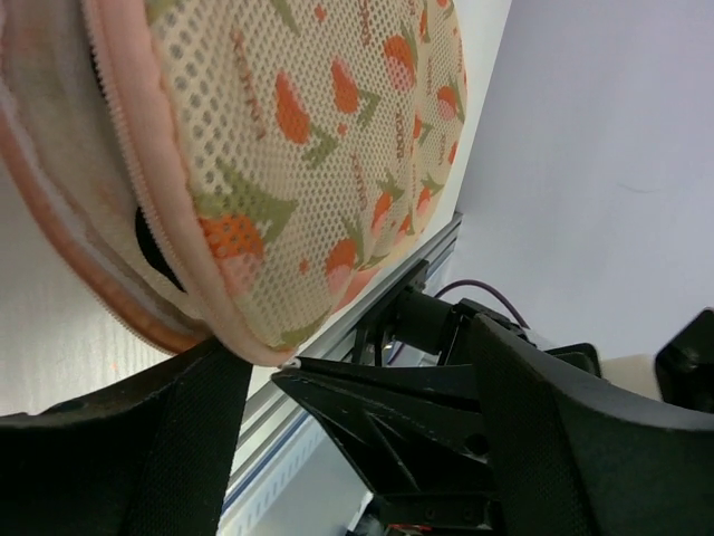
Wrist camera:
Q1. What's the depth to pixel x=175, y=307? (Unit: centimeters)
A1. 11.4 centimetres

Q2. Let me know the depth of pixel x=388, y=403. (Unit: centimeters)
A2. 17.0 centimetres

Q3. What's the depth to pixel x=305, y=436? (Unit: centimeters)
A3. 38.8 centimetres

